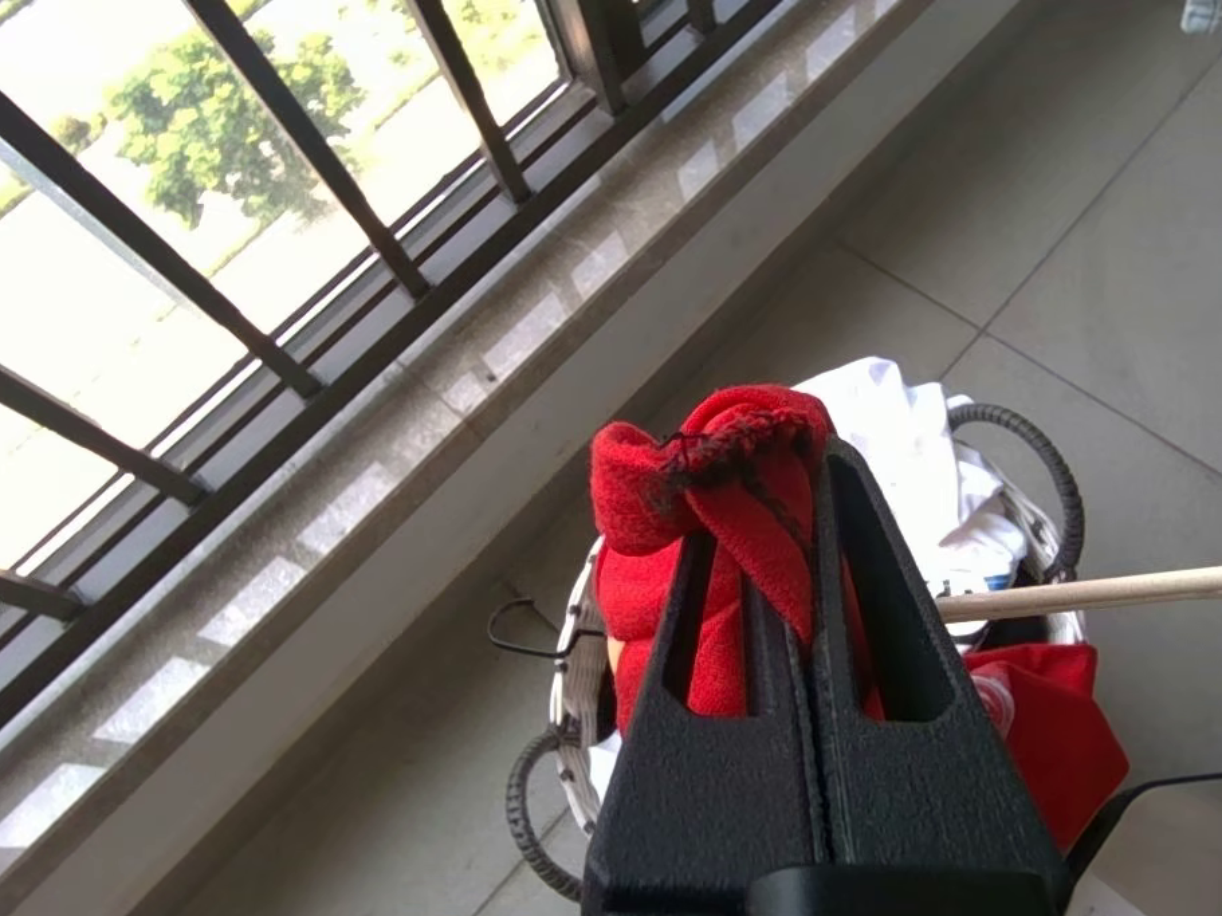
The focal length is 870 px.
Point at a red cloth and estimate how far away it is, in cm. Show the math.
Location: (1033, 679)
Opposite edges: (1022, 645), (1103, 801)
Apparent size = √((1103 − 1022)² + (801 − 645)²) = 176 px
Physical size ≈ 10.9 cm
Depth = focal length × physical size ÷ apparent size = 870 × 10.9 ÷ 176 = 53.9 cm
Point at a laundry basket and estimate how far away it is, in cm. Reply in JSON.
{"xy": [580, 699], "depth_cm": 63.1}
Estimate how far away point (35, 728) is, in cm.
71.2
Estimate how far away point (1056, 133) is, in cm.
116.3
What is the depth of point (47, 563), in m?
0.689
